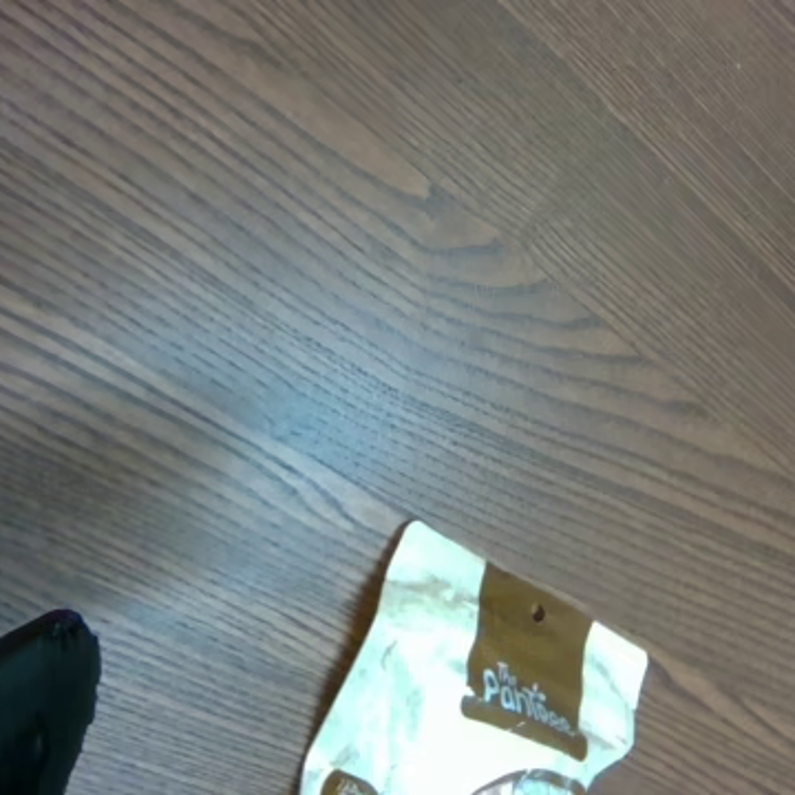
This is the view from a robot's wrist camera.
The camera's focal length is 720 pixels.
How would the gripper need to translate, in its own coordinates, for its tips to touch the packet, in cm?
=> Right: 0.9 cm, down: 17.3 cm, forward: 14.0 cm.
